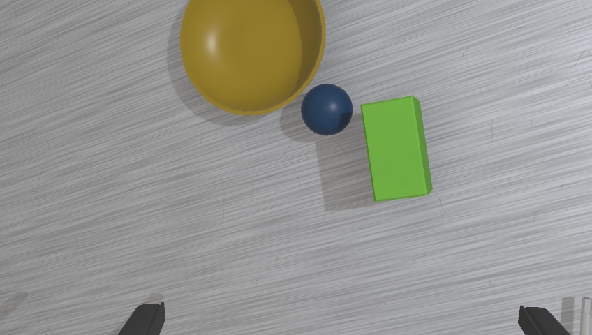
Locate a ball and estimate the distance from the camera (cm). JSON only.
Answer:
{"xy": [327, 109], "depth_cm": 42.0}

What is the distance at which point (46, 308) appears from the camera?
1.805 ft

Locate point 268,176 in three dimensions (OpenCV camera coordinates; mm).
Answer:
(-23, 7, 477)

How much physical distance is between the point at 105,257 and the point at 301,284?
0.621ft

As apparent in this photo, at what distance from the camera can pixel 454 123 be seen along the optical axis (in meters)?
0.43

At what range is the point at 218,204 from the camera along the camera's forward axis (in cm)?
49.2

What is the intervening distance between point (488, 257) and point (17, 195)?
1.429ft

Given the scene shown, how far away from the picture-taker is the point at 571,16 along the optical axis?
404 millimetres

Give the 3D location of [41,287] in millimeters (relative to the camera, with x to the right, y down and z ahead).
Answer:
(-245, 115, 551)

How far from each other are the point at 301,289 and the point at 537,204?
195 mm

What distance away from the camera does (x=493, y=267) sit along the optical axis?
427 millimetres

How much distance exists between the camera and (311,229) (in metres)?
0.47

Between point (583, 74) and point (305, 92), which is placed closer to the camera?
point (583, 74)

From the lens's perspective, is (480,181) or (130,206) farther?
(130,206)

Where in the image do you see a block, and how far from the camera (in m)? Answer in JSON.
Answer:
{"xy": [396, 149], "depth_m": 0.389}

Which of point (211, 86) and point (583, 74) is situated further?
point (211, 86)

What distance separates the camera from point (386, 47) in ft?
1.46

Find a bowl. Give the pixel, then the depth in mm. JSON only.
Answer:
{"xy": [252, 51], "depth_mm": 473}

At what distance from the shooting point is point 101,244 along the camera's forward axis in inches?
20.81

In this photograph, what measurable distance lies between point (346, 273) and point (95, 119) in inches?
10.50
